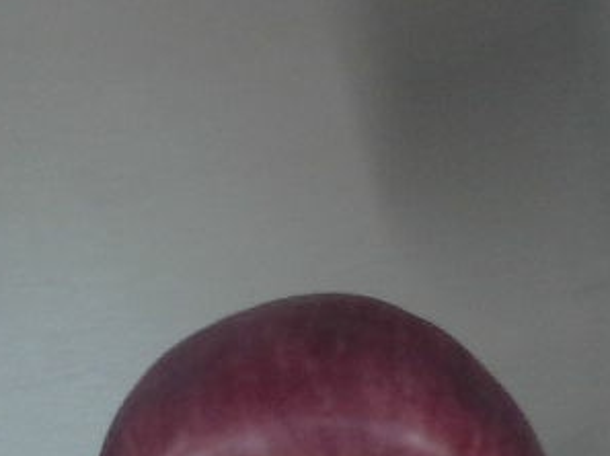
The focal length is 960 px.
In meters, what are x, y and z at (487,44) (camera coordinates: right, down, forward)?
(0.059, -0.059, 0.311)

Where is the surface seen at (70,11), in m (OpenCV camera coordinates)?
(-0.076, -0.070, 0.304)

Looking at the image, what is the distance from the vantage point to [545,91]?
31.4 centimetres

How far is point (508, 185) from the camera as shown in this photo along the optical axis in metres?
0.320

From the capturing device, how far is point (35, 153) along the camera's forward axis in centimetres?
31.3

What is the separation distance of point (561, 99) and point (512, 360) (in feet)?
0.293

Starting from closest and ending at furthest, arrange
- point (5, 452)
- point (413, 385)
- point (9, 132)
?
point (413, 385) < point (9, 132) < point (5, 452)

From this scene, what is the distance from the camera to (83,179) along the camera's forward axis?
0.315 m

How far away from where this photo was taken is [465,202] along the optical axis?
1.052 feet

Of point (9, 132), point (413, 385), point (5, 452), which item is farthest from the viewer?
point (5, 452)

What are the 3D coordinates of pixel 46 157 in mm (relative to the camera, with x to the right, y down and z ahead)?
(-86, -24, 314)

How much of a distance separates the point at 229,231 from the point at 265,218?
1.3cm

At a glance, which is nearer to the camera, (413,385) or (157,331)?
(413,385)

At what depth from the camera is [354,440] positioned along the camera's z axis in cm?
13.1

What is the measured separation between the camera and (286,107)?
313 mm

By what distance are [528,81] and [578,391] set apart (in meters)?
0.108

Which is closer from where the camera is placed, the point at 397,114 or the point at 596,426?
the point at 397,114

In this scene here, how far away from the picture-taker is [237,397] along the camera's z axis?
13.4 centimetres

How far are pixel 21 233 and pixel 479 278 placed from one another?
15.5 centimetres

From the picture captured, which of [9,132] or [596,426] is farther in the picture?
[596,426]

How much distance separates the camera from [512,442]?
0.462 ft

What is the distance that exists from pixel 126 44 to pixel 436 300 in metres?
0.134

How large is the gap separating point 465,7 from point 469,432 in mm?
200
